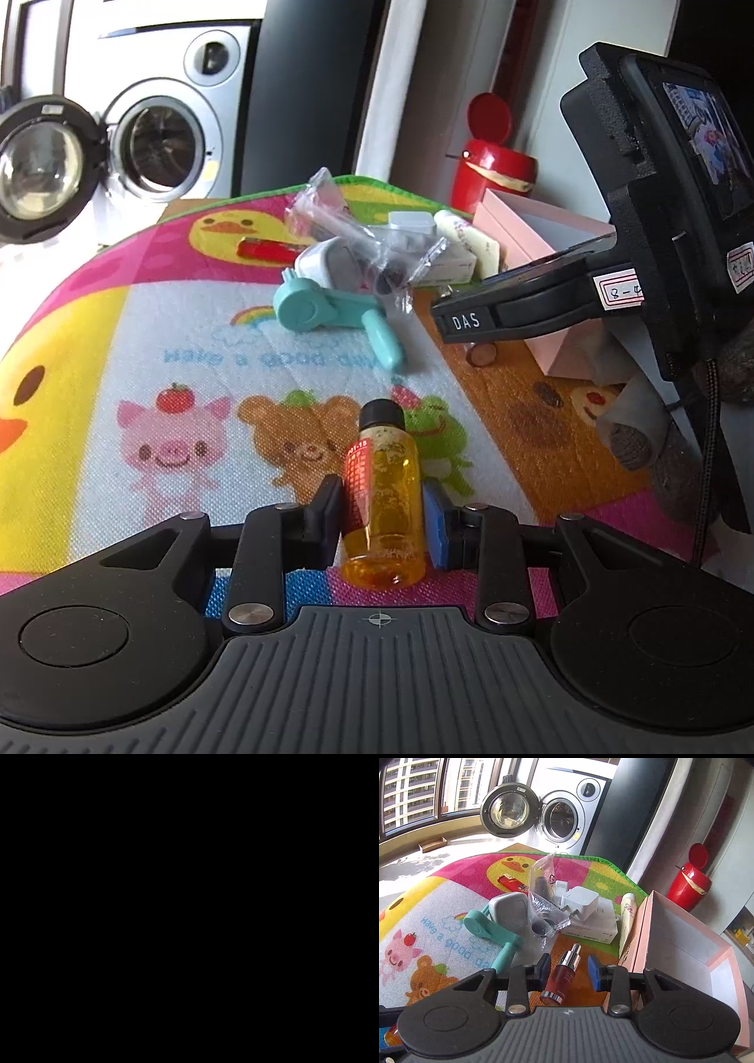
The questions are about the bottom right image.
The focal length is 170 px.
Tell me which of the point at (463, 823) and the grey rounded case near (510, 911) is more distant from the lens.
(A) the point at (463, 823)
(B) the grey rounded case near (510, 911)
=> A
Would you say the point at (488, 877) sits under 7 in away from the camera?
(A) No
(B) Yes
=> A
Depth ordering question: the flat white carton near (594, 924) in front of the red lighter near (512, 882) relative to the camera?
(A) No
(B) Yes
=> B
What depth does the camera see the white plug adapter near (581, 903) at?
(A) 7.4 in
(B) 11.9 in
=> A
As seen in the photo, which lies farther from the camera: the open pink cardboard box near (684, 941) or the point at (629, 891)?
(A) the open pink cardboard box near (684, 941)
(B) the point at (629, 891)
=> B
